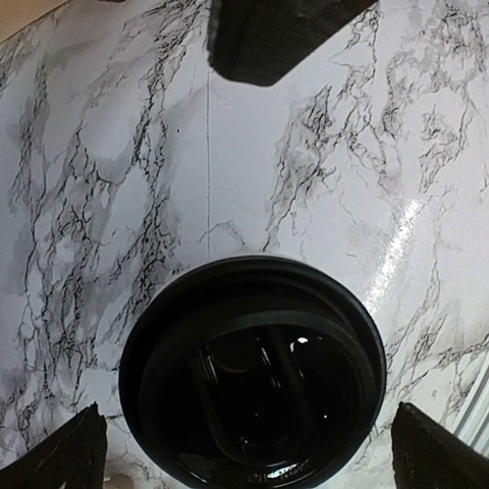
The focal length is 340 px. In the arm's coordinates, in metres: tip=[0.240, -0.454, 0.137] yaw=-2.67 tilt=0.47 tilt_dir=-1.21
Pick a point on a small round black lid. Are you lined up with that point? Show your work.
Small round black lid: pixel (253, 379)
Spot straight below the gripper: (247, 428)
Gap right in the picture ≈ 0.001 m
Gap up in the picture ≈ 0.016 m
Picture right, in the arm's axes = (cos(yaw), sin(yaw)) = (cos(-2.67), sin(-2.67)) = (-0.891, -0.454)
Picture up, in the arm's axes = (-sin(yaw), cos(yaw)) = (0.454, -0.891)
Move = gap right · picture right + gap up · picture up = 0.001 · (-0.891, -0.454) + 0.016 · (0.454, -0.891) = (0.006, -0.015) m
Goal = tip + move = (0.240, -0.454) + (0.006, -0.015) = (0.246, -0.469) m
Distance to move = √(0.006² + (-0.015)²) = 0.016 m
Lined up (within 0.02 m)? 0.016 < 0.02, so yes
